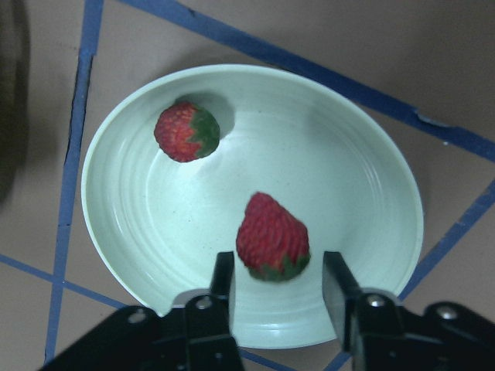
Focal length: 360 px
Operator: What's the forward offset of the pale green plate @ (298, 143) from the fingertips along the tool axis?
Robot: roughly 48 mm
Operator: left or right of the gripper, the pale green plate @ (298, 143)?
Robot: right
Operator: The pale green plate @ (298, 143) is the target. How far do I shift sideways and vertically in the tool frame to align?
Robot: right 11 mm, up 52 mm
